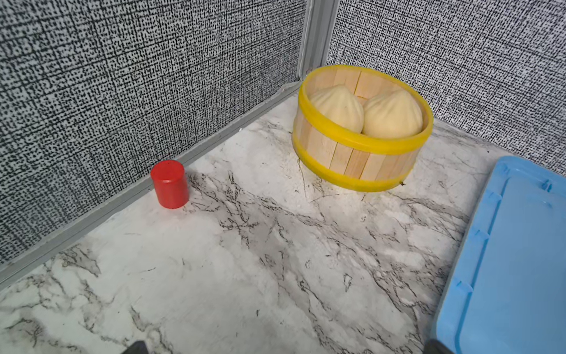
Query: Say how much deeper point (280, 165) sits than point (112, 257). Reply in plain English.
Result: Compared with point (112, 257), point (280, 165) is farther from the lens by 10.5 cm.
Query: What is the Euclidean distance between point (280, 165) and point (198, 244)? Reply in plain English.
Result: Between point (280, 165) and point (198, 244), the distance is 13.4 cm.
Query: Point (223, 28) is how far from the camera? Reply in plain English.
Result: The z-distance from the camera to point (223, 28) is 37.7 cm.
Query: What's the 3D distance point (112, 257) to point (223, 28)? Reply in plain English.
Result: A straight line from point (112, 257) to point (223, 28) would be 29.4 cm long.
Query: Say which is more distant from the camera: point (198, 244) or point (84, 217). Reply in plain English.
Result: Of point (198, 244) and point (84, 217), the one sitting further away is point (84, 217).
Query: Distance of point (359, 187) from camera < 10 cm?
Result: No
